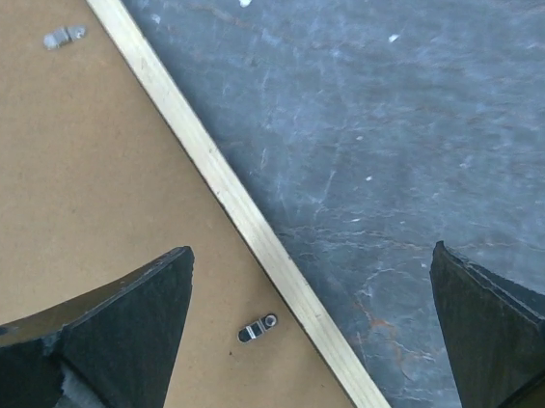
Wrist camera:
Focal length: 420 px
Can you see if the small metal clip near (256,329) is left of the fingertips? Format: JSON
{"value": true}
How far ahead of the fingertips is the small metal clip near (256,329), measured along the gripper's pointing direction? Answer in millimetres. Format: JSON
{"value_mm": 11}
